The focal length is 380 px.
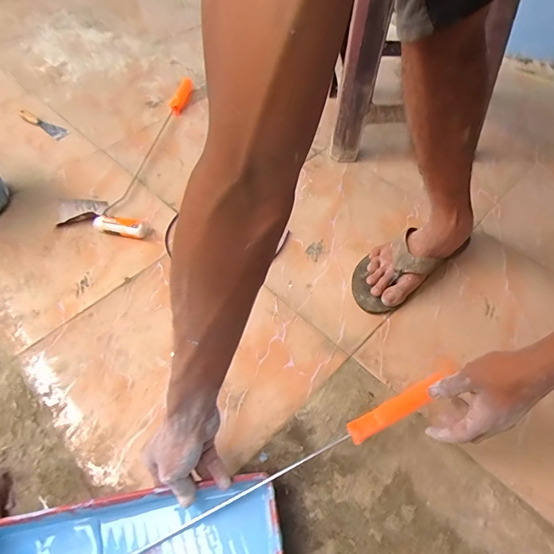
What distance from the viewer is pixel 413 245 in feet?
2.200

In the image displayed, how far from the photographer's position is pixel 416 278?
65.7 cm

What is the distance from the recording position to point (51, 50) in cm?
137.8

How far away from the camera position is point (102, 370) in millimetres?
629

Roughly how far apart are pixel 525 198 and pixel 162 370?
82.9 centimetres

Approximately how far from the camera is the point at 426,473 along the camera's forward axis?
1.704 ft

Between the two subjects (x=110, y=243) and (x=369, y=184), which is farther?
(x=369, y=184)

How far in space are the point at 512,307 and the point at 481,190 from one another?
302 mm

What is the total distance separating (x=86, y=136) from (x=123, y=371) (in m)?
0.716

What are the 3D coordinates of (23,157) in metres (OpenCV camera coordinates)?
(-0.637, -0.300, 0.987)

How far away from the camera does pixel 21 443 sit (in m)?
0.569

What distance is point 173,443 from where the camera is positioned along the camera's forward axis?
41.4 centimetres

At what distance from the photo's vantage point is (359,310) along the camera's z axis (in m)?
0.672

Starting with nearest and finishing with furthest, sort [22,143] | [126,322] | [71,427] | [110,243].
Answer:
[71,427], [126,322], [110,243], [22,143]

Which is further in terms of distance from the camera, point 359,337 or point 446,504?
point 359,337

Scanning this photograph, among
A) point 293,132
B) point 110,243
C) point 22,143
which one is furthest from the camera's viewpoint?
point 22,143

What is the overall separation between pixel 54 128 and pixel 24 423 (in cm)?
81.0

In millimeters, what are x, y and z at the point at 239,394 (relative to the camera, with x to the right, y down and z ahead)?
(-59, 185, 592)

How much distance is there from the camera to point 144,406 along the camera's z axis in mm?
588

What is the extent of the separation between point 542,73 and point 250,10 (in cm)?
128.2

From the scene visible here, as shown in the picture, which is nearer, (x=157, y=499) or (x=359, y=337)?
(x=157, y=499)

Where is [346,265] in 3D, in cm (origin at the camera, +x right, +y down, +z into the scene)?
(13.7, -2.2, 73.7)

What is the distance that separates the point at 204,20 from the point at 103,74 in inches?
47.61
